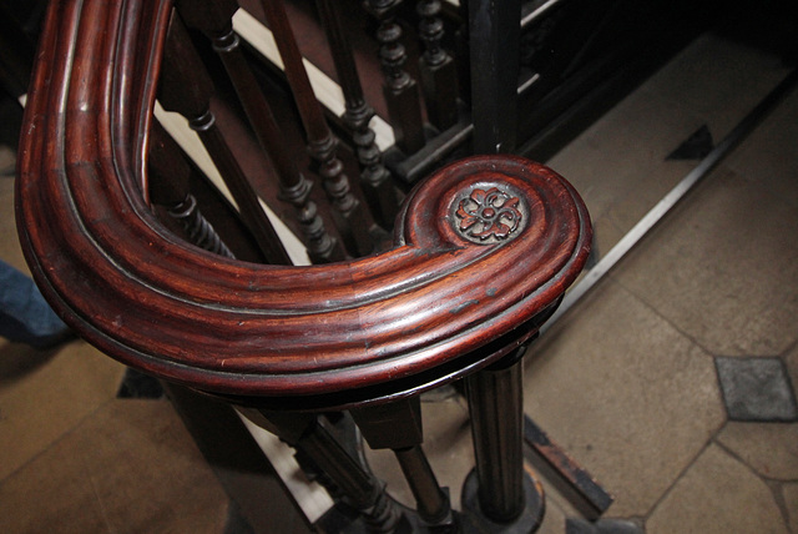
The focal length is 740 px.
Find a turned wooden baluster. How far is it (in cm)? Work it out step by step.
Pixel: (201, 119)
Edges: (171, 19), (281, 263)
Size in the image = sqrt((281 - 171)**2 + (263 - 19)**2) = 268 px
Physical size ~ 23.8 cm
Depth = focal length * physical size / size in the image = 740 * 23.8 / 268 = 65.7 cm
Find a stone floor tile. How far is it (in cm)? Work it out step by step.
Pixel: (622, 396)
Edges: (577, 306), (670, 483)
Size in the image = sqrt((670 - 577)**2 + (483 - 306)**2) = 200 px
Physical size ~ 29.8 cm
Depth = focal length * physical size / size in the image = 740 * 29.8 / 200 = 110.3 cm
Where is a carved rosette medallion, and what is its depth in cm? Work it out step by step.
Pixel: (489, 215)
Edges: (453, 218), (525, 211)
Size in the image = sqrt((525 - 453)**2 + (218 - 211)**2) = 72 px
Physical size ~ 4.8 cm
Depth = focal length * physical size / size in the image = 740 * 4.8 / 72 = 49.3 cm
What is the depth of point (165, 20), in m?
0.598
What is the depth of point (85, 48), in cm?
57.4
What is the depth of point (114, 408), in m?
1.213
